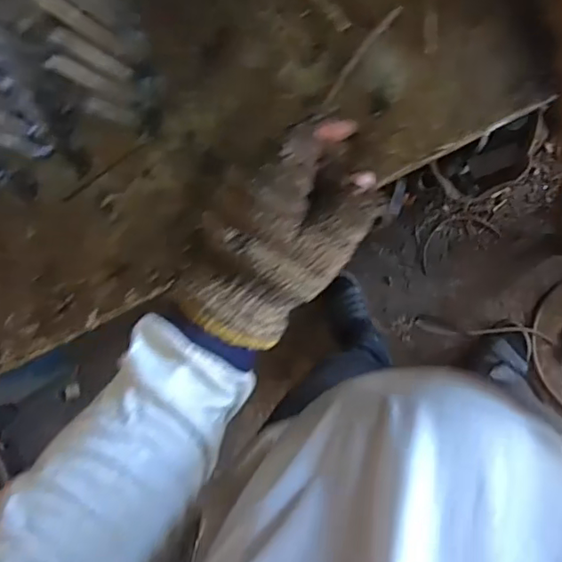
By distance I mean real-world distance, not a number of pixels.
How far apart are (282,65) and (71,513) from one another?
32.9cm

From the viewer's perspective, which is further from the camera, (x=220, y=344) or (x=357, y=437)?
(x=220, y=344)

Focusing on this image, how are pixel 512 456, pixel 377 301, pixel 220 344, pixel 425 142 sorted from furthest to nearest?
pixel 377 301, pixel 425 142, pixel 220 344, pixel 512 456

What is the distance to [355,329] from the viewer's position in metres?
1.252

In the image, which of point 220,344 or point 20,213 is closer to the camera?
point 220,344

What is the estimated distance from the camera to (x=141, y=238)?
1.526 ft

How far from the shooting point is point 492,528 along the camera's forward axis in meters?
0.259

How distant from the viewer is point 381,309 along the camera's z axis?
50.99 inches

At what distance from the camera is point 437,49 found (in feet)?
1.313

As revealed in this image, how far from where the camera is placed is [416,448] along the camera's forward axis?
29.7 centimetres

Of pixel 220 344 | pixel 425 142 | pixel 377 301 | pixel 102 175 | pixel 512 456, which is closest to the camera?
pixel 512 456

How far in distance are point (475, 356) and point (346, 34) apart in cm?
99.8

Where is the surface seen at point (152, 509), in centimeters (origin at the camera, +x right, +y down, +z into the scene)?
(-7.0, 12.7, 35.1)

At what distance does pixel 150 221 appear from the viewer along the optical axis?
1.518 feet

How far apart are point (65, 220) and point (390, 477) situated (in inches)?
13.15

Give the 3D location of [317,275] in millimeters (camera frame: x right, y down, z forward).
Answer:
(24, -5, 360)

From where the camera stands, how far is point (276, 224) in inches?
13.68

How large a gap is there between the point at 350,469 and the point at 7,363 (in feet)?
1.039

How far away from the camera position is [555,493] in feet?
0.925

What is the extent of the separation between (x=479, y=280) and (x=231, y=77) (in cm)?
93.9

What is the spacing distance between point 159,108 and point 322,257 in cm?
20.5

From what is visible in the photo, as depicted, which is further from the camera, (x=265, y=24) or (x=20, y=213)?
(x=20, y=213)

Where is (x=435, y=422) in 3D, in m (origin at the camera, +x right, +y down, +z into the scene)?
(0.087, 0.078, 0.320)
